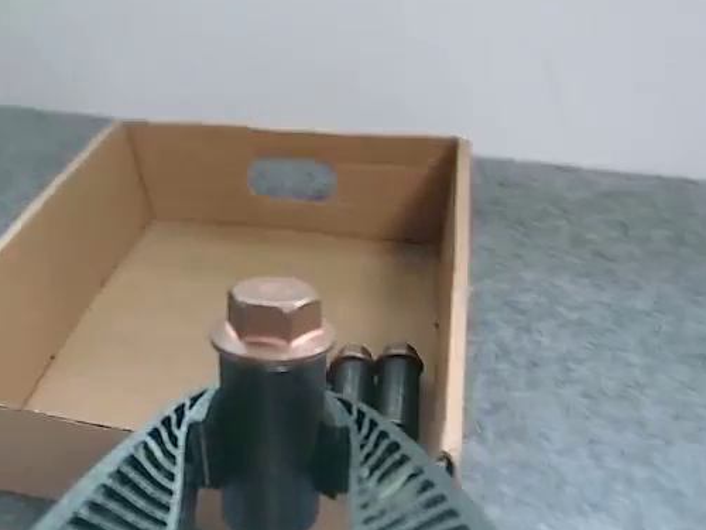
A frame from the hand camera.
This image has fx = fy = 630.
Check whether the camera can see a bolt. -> yep
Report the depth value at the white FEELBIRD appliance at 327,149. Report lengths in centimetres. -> no white FEELBIRD appliance in view
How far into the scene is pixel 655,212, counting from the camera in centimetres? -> 39.2 centimeters
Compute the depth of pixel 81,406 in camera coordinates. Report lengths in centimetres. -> 28.3 centimeters
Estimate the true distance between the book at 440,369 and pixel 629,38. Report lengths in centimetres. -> no book visible
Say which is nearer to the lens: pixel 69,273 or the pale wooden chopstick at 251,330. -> not found
